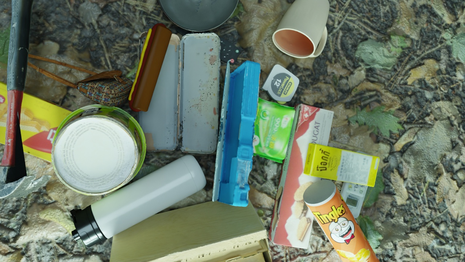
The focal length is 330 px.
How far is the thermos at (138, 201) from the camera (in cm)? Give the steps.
Opposite edges: (72, 234), (202, 170)
Actual size parallel to the image plane ~ 25.6 cm
Apparent size = sqrt((202 - 72)**2 + (234 - 170)**2) = 145 px
Distance from the camera = focal length * actual size / apparent size = 330 * 25.6 / 145 = 58.3 cm
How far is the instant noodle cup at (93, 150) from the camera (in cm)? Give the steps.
Opposite edges: (51, 150), (145, 150)
Actual size parallel to the image plane ~ 14.8 cm
Apparent size = 145 - 51 = 94 px
Distance from the camera = focal length * actual size / apparent size = 330 * 14.8 / 94 = 52.0 cm
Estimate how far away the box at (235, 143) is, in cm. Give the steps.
Opposite edges: (246, 60), (232, 205)
Actual size parallel to the image plane ~ 25.4 cm
Apparent size = sqrt((246 - 232)**2 + (205 - 60)**2) = 146 px
Distance from the camera = focal length * actual size / apparent size = 330 * 25.4 / 146 = 57.4 cm
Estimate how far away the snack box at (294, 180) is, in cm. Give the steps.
Opposite edges: (315, 106), (287, 246)
Actual size parallel to the image plane ~ 27.7 cm
Apparent size = sqrt((315 - 287)**2 + (246 - 106)**2) = 143 px
Distance from the camera = focal length * actual size / apparent size = 330 * 27.7 / 143 = 63.9 cm
